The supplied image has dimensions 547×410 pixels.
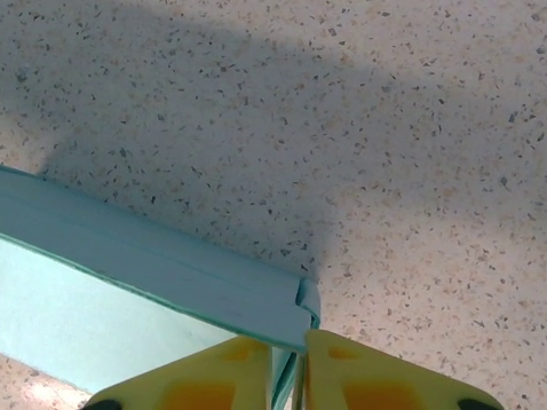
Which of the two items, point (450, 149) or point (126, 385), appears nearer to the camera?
point (126, 385)

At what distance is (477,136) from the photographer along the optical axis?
0.706 feet

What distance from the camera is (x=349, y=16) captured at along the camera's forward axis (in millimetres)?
224

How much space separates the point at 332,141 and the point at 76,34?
0.489 feet

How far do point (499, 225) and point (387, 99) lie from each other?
8.1 centimetres

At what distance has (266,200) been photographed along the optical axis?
223 mm

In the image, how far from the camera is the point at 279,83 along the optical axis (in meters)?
0.226

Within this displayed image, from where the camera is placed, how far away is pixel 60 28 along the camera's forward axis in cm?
23.8

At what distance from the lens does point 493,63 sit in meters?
0.216

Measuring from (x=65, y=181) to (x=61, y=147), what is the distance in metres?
0.019

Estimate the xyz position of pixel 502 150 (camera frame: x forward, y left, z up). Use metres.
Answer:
(0.214, -0.111, 0.026)

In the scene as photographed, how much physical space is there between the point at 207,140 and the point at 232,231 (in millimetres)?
48

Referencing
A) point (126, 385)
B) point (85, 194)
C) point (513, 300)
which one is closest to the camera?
point (126, 385)

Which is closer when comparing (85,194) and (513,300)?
(513,300)

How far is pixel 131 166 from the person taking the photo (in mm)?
230

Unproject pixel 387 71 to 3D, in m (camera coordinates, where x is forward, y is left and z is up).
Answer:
(0.221, -0.057, 0.067)

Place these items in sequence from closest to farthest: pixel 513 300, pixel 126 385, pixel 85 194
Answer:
pixel 126 385
pixel 513 300
pixel 85 194

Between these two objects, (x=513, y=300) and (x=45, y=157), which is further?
(x=45, y=157)

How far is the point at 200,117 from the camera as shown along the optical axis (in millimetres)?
228

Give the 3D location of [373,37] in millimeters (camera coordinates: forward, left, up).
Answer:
(223, -51, 85)

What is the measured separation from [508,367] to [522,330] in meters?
0.018

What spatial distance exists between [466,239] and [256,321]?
15.3 cm

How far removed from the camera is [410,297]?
0.703ft
